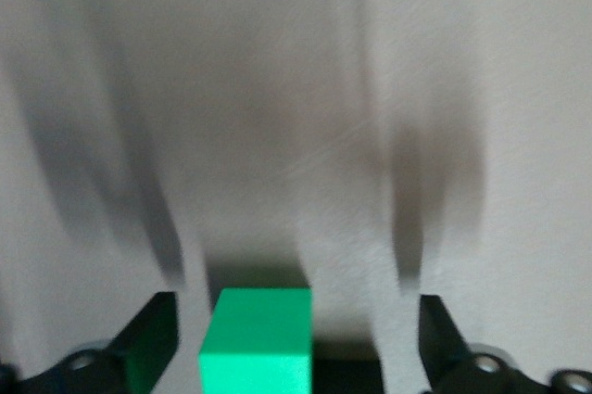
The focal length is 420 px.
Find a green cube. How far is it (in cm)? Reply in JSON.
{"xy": [255, 353], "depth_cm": 12.6}
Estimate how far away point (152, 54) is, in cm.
13.9
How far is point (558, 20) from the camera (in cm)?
13.0
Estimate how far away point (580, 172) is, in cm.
14.2
